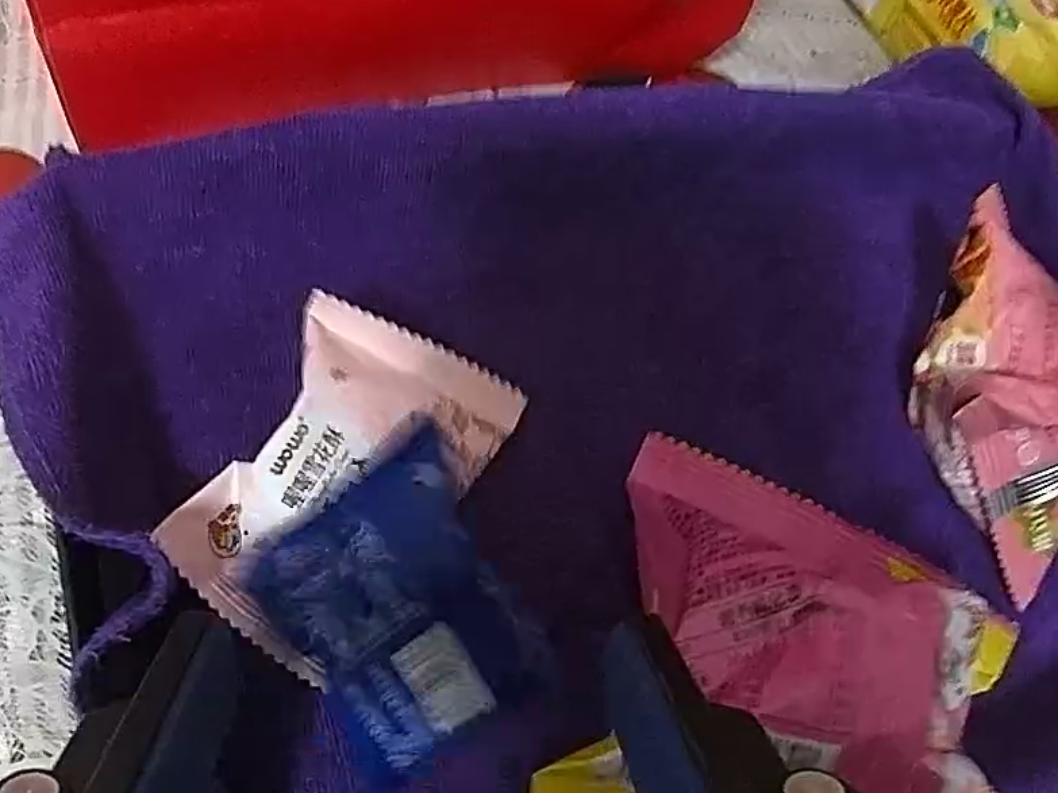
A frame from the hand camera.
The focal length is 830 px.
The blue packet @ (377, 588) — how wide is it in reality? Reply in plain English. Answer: Something like 1.5 inches.
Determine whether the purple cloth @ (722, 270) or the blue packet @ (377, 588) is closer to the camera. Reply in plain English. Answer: The blue packet is the nearer one.
